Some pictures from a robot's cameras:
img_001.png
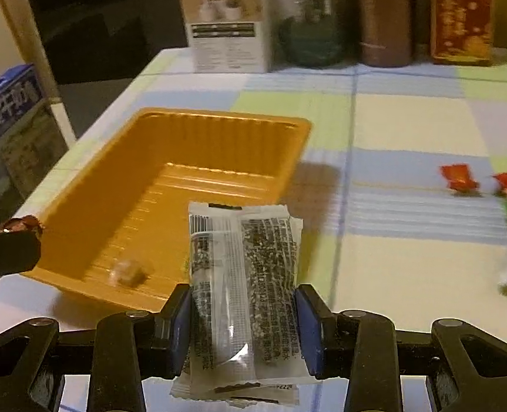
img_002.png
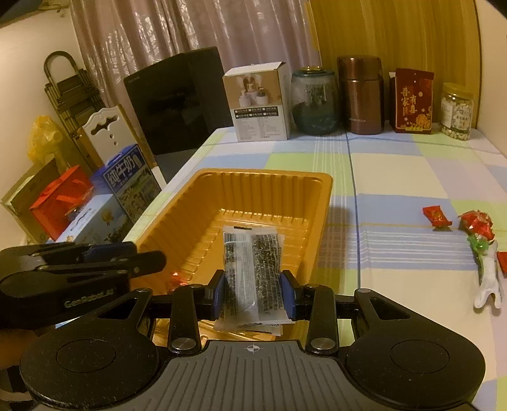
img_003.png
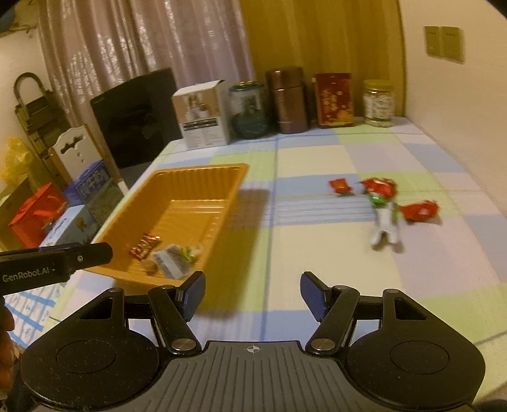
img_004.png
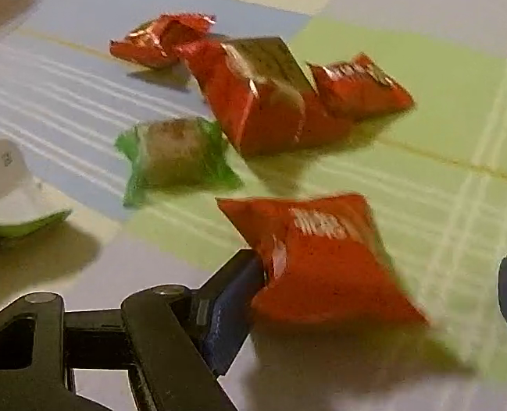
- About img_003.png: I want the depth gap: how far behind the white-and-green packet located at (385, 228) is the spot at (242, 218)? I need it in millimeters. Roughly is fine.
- That's about 119 millimeters.
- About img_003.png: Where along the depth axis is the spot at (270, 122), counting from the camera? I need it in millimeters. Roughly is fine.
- About 674 millimeters.
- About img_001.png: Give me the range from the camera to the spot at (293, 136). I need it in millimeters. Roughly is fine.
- 462 millimeters from the camera.
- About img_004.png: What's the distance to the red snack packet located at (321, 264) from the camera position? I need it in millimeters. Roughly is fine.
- Approximately 130 millimeters.
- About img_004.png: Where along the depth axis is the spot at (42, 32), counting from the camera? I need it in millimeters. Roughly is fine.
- Close to 309 millimeters.
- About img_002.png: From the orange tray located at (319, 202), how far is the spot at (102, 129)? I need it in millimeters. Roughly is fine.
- 1352 millimeters
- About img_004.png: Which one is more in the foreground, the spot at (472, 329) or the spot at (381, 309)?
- Going with the spot at (381, 309).
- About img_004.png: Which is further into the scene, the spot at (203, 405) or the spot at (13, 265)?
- The spot at (13, 265) is the farther one.
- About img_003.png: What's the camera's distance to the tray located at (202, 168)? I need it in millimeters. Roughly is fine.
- Its depth is about 442 millimeters.
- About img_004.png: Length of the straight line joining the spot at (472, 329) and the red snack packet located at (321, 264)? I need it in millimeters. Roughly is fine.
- approx 55 millimeters
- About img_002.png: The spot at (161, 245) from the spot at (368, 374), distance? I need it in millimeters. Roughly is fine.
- Approximately 293 millimeters.
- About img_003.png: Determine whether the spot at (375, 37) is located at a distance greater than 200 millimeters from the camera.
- Yes.
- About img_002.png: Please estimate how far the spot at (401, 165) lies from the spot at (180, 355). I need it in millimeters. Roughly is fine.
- Somewhere around 482 millimeters.
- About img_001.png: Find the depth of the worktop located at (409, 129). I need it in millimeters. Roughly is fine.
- The camera is 539 millimeters from the worktop located at (409, 129).
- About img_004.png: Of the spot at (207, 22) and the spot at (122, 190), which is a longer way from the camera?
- The spot at (207, 22) is further.
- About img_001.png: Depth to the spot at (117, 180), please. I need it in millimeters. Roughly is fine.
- I'd say 465 millimeters.
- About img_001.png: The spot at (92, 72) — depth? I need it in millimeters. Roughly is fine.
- Looks like 1017 millimeters.
